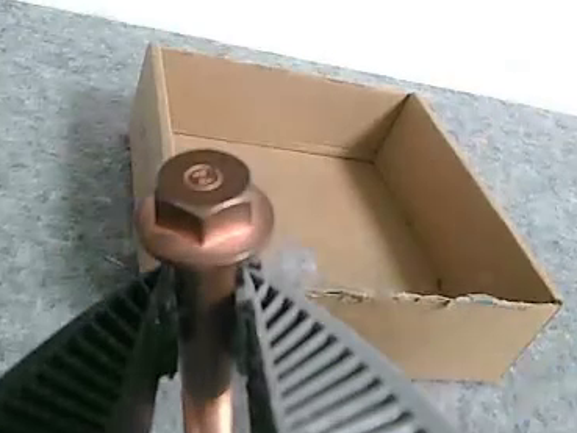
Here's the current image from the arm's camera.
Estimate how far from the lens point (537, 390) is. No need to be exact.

32cm

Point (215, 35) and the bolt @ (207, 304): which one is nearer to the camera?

The bolt @ (207, 304)

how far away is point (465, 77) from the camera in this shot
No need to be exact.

53cm

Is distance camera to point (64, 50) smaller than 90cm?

Yes

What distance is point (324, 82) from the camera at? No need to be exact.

37cm

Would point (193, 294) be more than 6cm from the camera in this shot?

Yes

